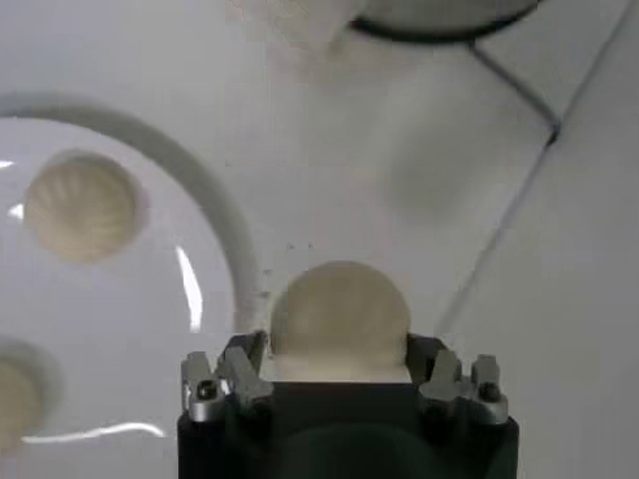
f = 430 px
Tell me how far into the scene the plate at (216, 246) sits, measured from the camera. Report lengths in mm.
Approximately 438 mm
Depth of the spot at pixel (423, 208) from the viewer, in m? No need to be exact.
Approximately 0.50 m
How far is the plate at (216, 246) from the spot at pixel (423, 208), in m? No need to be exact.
Approximately 0.24 m
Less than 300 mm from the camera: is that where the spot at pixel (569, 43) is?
No
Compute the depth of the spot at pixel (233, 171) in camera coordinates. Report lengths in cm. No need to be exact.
Approximately 43 cm
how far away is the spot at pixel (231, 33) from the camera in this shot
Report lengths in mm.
Approximately 407 mm
